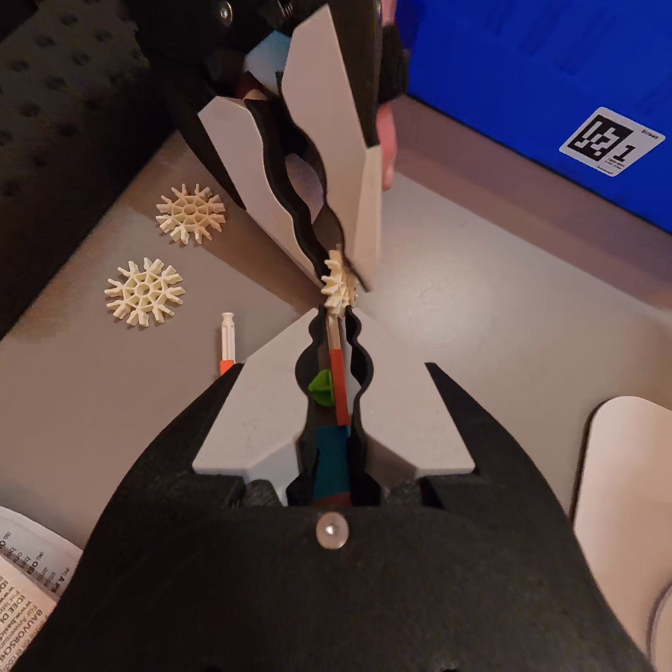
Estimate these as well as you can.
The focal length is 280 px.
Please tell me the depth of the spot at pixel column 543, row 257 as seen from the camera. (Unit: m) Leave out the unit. 0.187
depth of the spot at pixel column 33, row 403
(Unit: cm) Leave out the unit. 13.8
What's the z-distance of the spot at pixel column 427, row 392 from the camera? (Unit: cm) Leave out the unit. 8.3
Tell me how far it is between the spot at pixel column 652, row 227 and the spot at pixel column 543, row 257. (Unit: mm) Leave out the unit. 92
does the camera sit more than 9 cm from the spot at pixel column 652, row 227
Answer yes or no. yes
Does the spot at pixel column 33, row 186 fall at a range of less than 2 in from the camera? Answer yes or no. no
